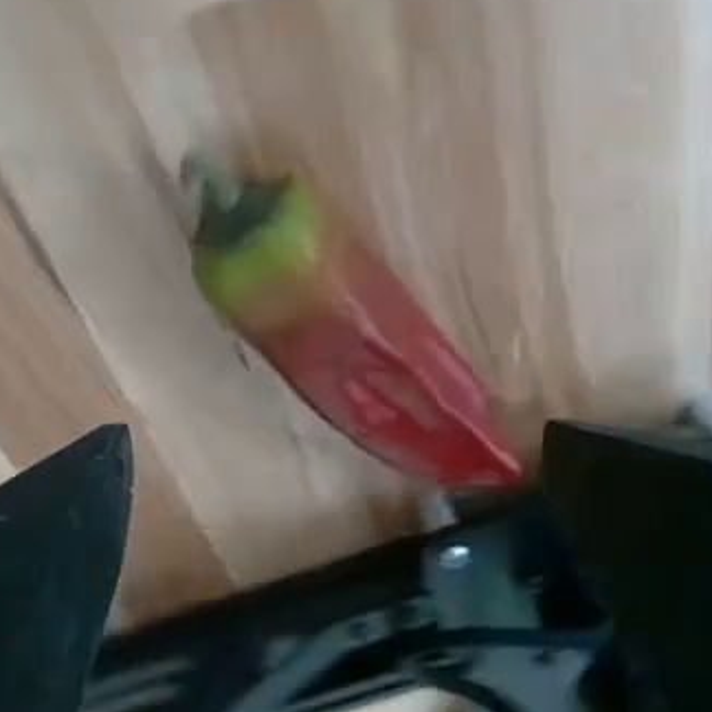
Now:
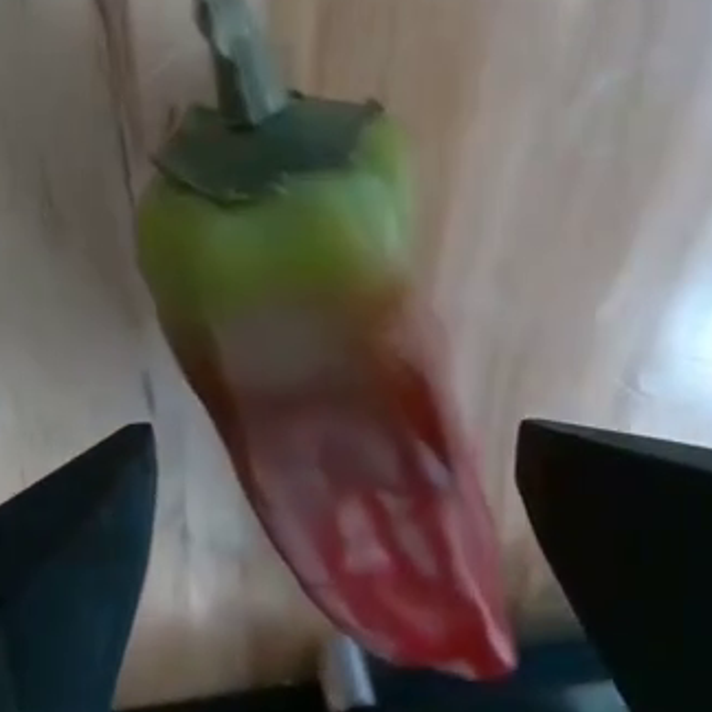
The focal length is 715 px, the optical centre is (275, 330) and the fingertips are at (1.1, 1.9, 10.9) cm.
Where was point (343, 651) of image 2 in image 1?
[432, 498]
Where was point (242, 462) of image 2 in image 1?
[293, 383]
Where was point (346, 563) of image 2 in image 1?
[370, 420]
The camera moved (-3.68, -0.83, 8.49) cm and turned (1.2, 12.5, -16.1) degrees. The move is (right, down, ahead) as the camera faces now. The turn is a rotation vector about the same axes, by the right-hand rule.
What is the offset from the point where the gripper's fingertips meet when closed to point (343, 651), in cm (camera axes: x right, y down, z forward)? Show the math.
Match in image 1: (432, 498)
Lens distortion: small
Without the rotation = (432, 498) rotated by (-1.2, -12.5, 16.1) degrees = (222, 526)
Parallax in y = 526 - 651 = -125 px
Pixels from centre = 526 - 330 = 196 px
Depth = (focal length * move down - pixels from centre * move ahead) / parallax = (715 * (-0.83) - 196 * 8.49) / (-125) = (-593.45 - 1664.04) / (-125) = -2257.49 / (-125) = 18.1 cm
Right of the camera = (x - centre x) * depth / focal length = (343 - 275) * 18.1 / 715 = 1.7 cm
Down from the camera = (y - centre y) * depth / focal length = (651 - 330) * 18.1 / 715 = 8.1 cm
Offset = (right, down, depth) - fingertips = (1.7, 8.1, 18.1) - (1.1, 1.9, 10.9) = (0.6, 6.2, 7.2) cm
Between the fingers? no
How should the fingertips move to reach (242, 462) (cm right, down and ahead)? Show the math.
Match in image 1: (293, 383)
Lens distortion: small
Without the rotation = (293, 383) rotated by (-1.2, -12.5, 16.1) degrees = (119, 380)
Parallax in x = 119 - 242 = -123 px
Pixels from centre = 119 - 275 = -156 px
Depth = (focal length * move right - pixels from centre * move ahead) / parallax = (715 * (-3.68) - (-156) * 8.49) / (-123) = (-2631.2 - (-1324.44)) / (-123) = -1306.76 / (-123) = 10.6 cm
Right of the camera = (x - centre x) * depth / focal length = (242 - 275) * 10.6 / 715 = -0.5 cm
Down from the camera = (y - centre y) * depth / focal length = (462 - 330) * 10.6 / 715 = 2.0 cm
Offset = (right, down, depth) - fingertips = (-0.5, 2.0, 10.6) - (1.1, 1.9, 10.9) = (-1.6, 0.1, -0.3) cm
Between the fingers? yes
